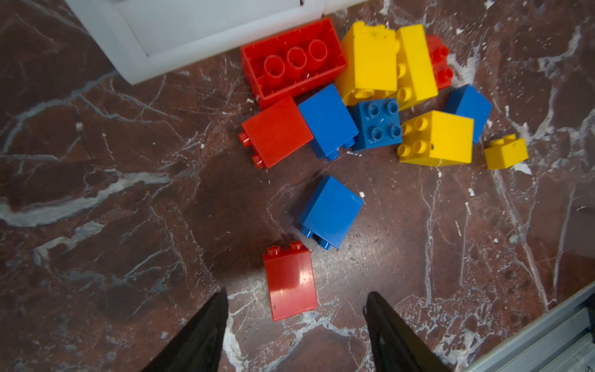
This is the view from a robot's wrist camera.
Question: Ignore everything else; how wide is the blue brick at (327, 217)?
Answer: 1.4 in

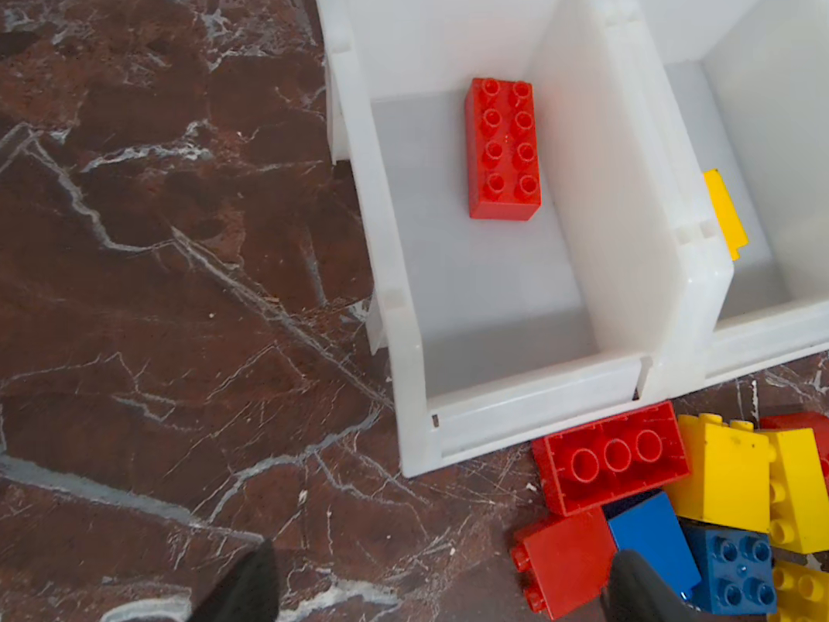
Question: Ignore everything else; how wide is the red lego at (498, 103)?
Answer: 1.3 in

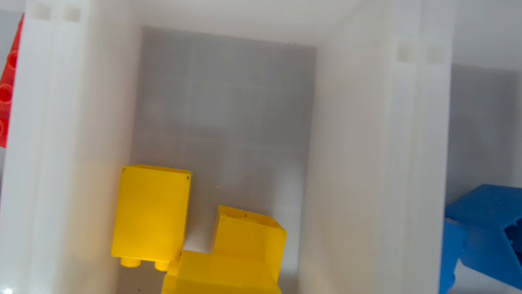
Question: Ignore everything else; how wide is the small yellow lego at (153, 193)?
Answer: 1.2 in

